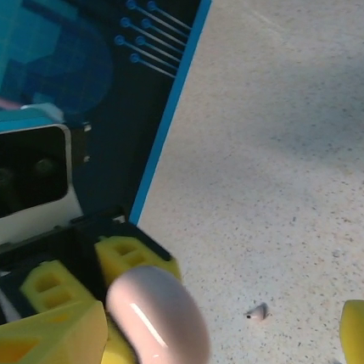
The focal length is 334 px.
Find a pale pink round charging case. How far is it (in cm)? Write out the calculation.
Position in the image: (158, 326)
Edges: (130, 344), (199, 312)
Size in pixels = √((199 − 130)² + (344 − 312)²) = 76 px
Physical size ≈ 2.7 cm
Distance from the camera = focal length × physical size / size in pixels = 334 × 2.7 / 76 = 11.9 cm
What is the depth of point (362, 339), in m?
0.080
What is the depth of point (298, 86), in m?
0.404
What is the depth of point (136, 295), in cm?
11.4
